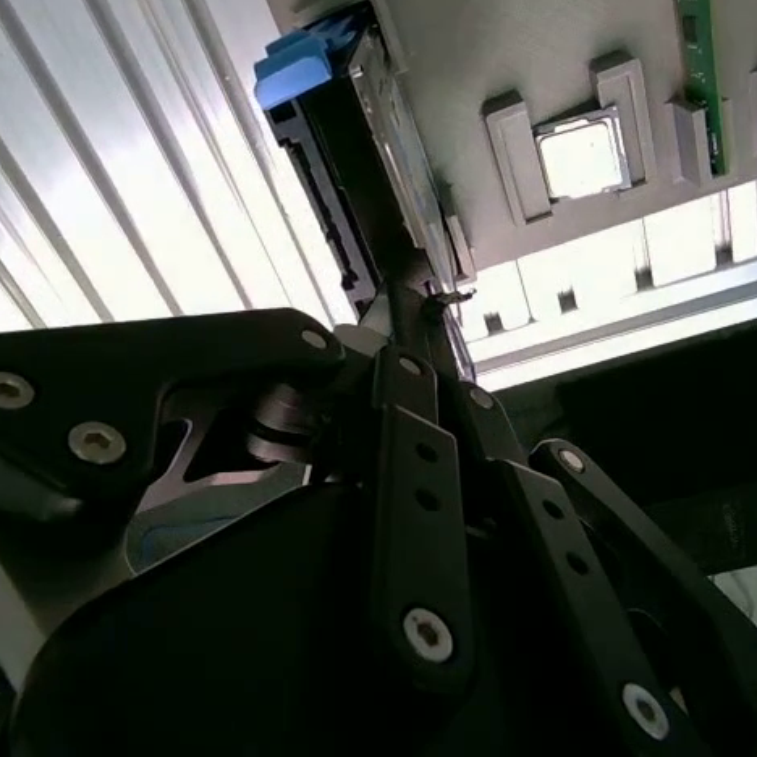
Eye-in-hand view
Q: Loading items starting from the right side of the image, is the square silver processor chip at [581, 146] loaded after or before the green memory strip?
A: after
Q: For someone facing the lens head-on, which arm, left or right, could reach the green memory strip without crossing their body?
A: left
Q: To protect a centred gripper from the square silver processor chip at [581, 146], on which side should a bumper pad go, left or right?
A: right
